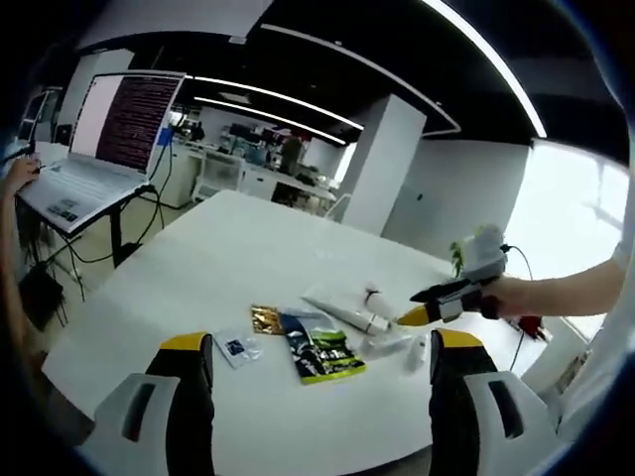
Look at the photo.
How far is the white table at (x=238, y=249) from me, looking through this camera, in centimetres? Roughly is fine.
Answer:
Relative to the camera, the white table at (x=238, y=249) sits at a depth of 52 centimetres.
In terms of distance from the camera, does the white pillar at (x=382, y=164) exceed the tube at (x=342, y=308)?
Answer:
Yes
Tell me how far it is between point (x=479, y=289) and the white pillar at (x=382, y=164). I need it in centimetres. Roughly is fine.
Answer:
The white pillar at (x=382, y=164) lies at a distance from point (x=479, y=289) of about 294 centimetres.
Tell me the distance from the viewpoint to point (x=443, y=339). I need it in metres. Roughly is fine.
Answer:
Along the camera's viewing axis, point (x=443, y=339) is 0.08 metres out.
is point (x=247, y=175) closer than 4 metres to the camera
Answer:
Yes
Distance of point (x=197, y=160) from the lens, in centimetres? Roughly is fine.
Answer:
Seen from the camera, point (x=197, y=160) lies at a depth of 217 centimetres.
